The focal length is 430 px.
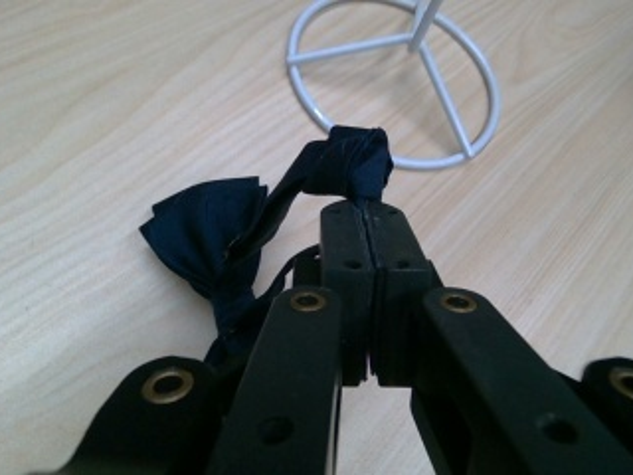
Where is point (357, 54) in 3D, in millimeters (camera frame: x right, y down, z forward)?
(25, -113, 265)

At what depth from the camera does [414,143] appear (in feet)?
0.810

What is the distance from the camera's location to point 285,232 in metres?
0.208

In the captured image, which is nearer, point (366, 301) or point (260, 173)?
point (366, 301)

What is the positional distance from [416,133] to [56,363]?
8.24 inches

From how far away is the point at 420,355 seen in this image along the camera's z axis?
0.264 ft

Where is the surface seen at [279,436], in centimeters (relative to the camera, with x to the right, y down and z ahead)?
(-0.4, 2.5, 5.3)

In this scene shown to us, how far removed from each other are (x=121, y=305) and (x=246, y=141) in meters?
0.100

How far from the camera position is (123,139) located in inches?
8.19

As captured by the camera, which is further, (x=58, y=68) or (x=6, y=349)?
(x=58, y=68)

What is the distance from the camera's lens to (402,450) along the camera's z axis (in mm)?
180

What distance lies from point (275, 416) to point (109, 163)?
0.601ft

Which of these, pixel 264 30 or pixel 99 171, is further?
pixel 264 30

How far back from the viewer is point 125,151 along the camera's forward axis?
0.206m

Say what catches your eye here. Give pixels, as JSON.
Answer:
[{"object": "knot", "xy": [359, 165]}]

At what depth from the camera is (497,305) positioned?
0.715 feet

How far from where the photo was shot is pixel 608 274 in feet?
0.798
